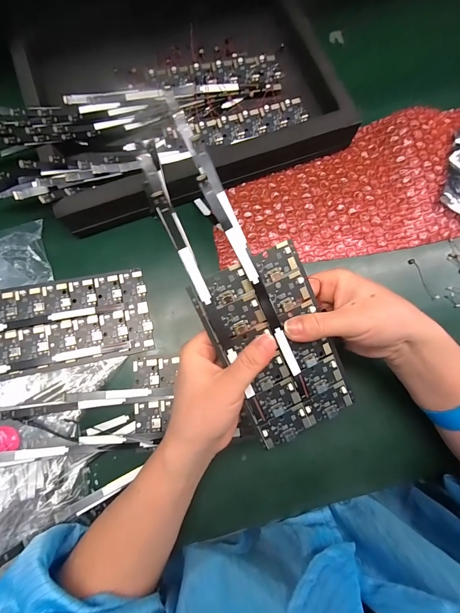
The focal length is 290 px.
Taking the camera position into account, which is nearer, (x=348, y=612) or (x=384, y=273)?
(x=348, y=612)

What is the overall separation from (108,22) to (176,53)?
19.8cm

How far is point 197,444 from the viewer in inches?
7.08

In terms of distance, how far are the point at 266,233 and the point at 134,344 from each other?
162 millimetres

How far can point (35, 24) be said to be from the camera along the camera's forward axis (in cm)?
37.4

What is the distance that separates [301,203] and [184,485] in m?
0.262

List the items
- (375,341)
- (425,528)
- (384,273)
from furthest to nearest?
(384,273)
(425,528)
(375,341)

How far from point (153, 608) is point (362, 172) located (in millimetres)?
392

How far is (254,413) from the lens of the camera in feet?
0.678

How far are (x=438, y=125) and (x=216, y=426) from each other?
368mm

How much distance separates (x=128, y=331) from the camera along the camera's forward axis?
0.265 m

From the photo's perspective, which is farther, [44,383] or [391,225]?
[391,225]

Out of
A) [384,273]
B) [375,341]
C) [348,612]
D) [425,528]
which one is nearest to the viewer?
[348,612]

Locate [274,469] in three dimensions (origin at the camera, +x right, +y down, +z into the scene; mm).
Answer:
(45, 164, 293)

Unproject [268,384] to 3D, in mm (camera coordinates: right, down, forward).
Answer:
(27, 55, 204)

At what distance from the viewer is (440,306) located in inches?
10.95

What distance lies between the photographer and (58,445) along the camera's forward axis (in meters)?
0.236

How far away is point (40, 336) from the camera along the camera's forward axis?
10.05 inches

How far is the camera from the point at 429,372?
0.205 meters

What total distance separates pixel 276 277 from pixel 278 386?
3.03 inches

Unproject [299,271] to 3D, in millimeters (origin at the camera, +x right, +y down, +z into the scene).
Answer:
(48, -24, 201)

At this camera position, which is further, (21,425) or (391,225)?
(391,225)

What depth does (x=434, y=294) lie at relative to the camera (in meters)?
0.278
